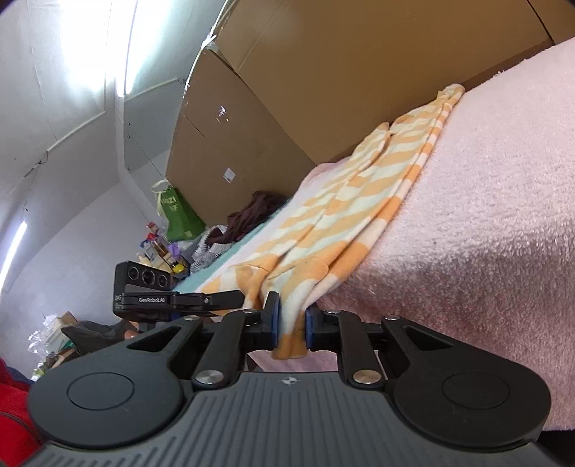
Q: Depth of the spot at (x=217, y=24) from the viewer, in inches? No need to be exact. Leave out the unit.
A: 21
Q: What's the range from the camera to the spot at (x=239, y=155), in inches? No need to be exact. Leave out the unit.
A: 34
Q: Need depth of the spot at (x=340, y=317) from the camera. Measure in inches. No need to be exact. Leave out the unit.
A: 4
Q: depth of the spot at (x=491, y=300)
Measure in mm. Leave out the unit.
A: 98
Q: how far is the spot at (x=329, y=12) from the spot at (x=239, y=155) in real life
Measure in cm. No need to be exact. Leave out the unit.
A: 57
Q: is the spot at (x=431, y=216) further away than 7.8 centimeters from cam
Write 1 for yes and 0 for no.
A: 1
